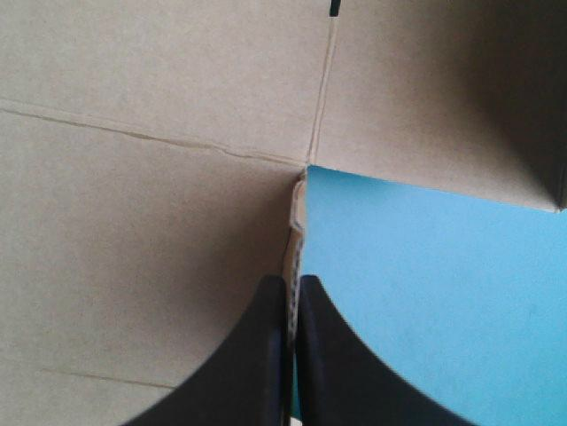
<question>Distance from the spot at pixel (334, 390) to the spot at pixel (516, 356)?
(A) 20.3 inches (B) 10.0 inches</question>
<answer>B</answer>
<question>Is the distance from the camera to the spot at pixel (516, 356) smaller than the distance from the camera to the spot at pixel (342, 320)?
(A) No (B) Yes</question>
<answer>A</answer>
<question>Based on this photo, what's the distance between the spot at pixel (398, 388) and the spot at pixel (342, 320)?
(A) 1.8 inches (B) 1.0 inches (C) 3.3 inches</question>
<answer>B</answer>
